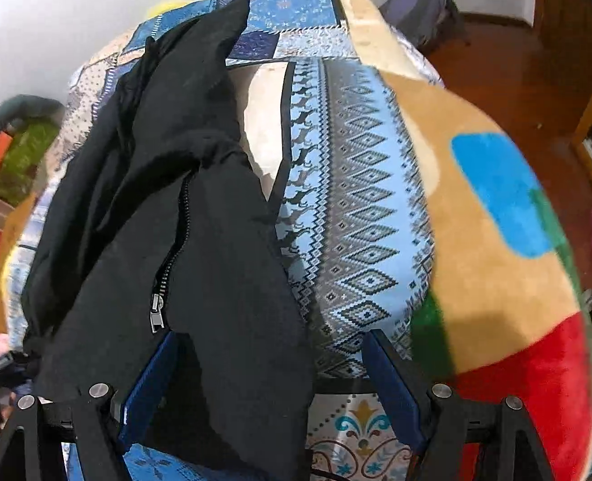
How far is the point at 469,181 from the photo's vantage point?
155 millimetres

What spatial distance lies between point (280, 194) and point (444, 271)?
0.335 feet

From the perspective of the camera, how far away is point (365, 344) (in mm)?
103

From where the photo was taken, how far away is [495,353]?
10.3 centimetres

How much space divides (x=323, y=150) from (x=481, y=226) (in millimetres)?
108

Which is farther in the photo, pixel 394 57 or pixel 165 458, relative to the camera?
pixel 394 57

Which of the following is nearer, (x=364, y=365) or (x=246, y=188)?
(x=364, y=365)

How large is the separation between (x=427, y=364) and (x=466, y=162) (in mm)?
135

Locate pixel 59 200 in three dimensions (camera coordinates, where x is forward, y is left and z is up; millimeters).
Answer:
(207, 238, 47)

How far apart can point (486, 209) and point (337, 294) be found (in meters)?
0.115

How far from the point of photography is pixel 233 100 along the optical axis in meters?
0.201

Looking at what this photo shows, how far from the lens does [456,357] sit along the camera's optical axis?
0.109m

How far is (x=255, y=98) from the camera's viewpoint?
19.8 cm

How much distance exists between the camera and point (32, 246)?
0.394 m

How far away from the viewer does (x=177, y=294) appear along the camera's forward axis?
123 millimetres

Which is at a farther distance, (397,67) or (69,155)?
(69,155)

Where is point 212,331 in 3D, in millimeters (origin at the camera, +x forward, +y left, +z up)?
(107, 34, -37)

